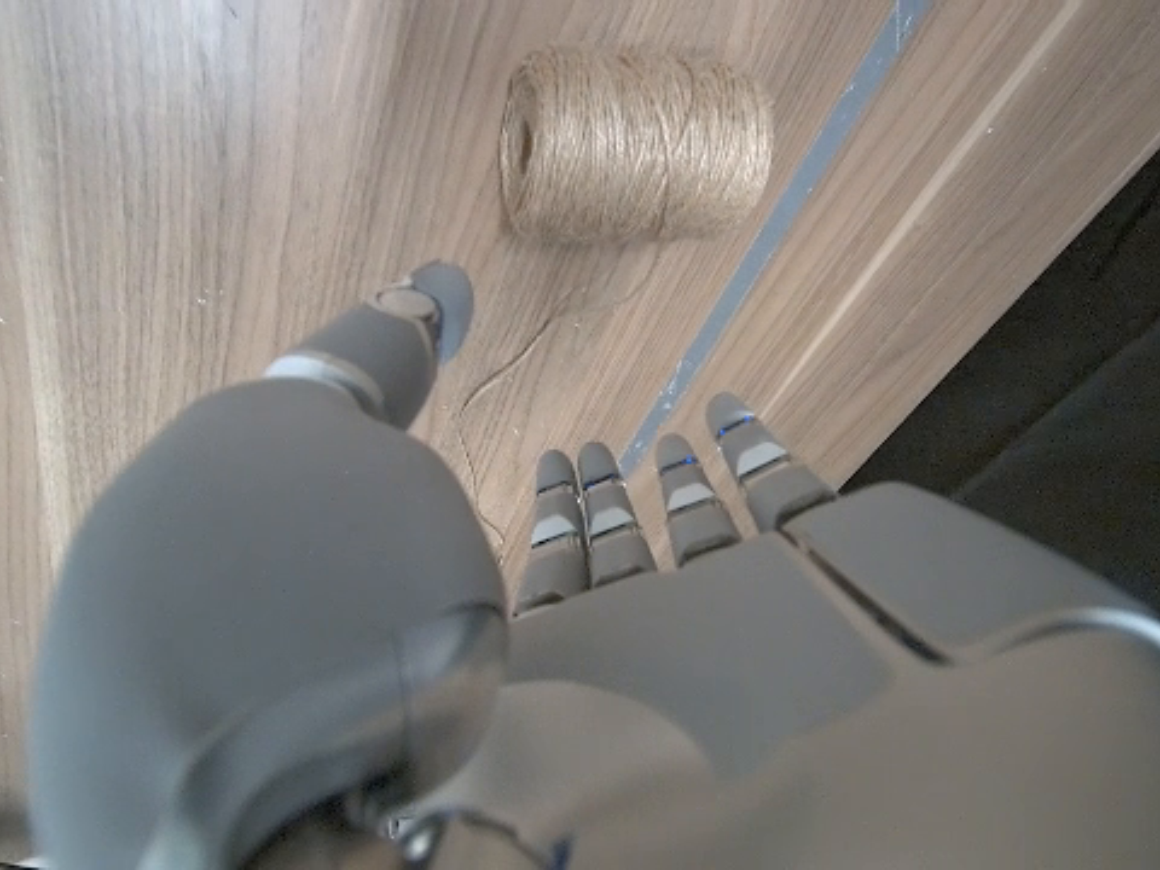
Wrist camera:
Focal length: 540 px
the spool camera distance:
21.8 cm
